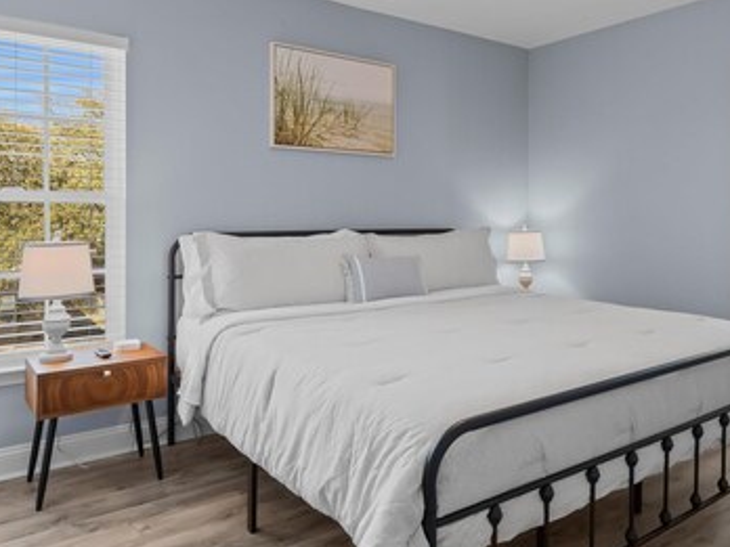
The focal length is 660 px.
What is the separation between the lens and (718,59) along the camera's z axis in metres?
3.88

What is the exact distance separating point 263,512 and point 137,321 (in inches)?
50.9

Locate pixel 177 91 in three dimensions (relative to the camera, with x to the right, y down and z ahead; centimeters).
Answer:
(-102, -101, 359)

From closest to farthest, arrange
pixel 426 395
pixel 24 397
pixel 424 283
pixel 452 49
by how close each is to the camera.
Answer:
pixel 426 395
pixel 24 397
pixel 424 283
pixel 452 49

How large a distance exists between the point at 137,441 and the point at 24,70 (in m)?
1.90

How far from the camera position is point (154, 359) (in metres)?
3.16

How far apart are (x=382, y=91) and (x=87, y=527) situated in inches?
118

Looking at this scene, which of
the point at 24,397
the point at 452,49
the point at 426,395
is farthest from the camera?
the point at 452,49

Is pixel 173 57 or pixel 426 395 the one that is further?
pixel 173 57

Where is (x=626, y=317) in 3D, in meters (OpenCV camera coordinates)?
(1.23, 0.20, 3.05)

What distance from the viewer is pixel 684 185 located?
415 centimetres

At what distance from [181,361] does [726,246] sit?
3.26 metres

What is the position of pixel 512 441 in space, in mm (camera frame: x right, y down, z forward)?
(409, 453, 1825)

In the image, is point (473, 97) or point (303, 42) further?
point (473, 97)

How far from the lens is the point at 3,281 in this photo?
10.7 ft

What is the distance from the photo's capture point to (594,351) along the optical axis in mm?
2391

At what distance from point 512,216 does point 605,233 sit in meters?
0.77

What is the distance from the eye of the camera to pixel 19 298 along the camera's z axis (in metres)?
2.97

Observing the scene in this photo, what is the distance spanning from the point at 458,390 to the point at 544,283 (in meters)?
3.51

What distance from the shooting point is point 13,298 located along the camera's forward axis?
10.8ft

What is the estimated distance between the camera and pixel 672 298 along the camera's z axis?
430 cm

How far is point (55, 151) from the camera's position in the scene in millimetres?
3324

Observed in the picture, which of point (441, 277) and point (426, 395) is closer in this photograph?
point (426, 395)
